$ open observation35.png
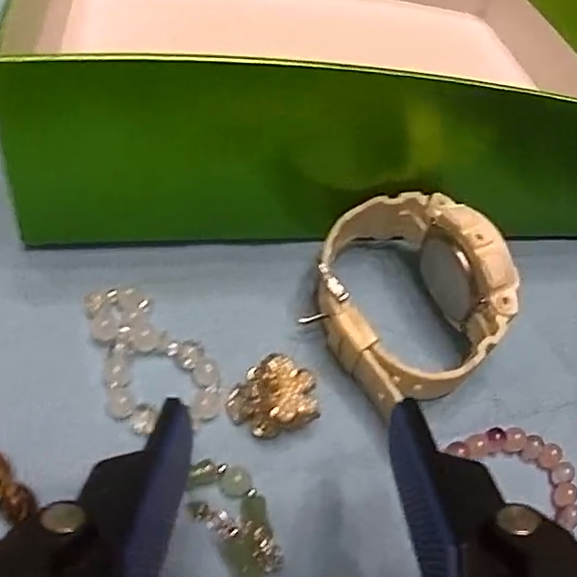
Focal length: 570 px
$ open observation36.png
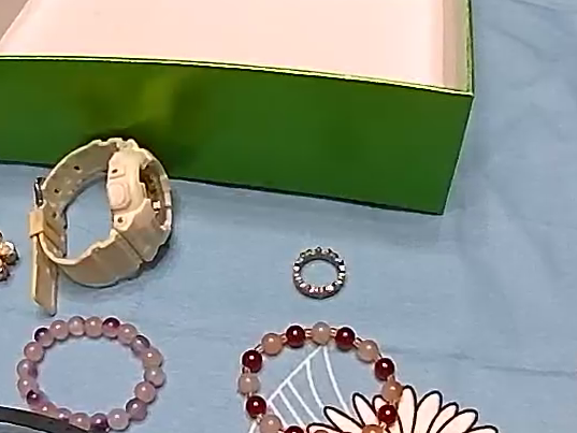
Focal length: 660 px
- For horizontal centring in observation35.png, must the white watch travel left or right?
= left
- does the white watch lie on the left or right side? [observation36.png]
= left
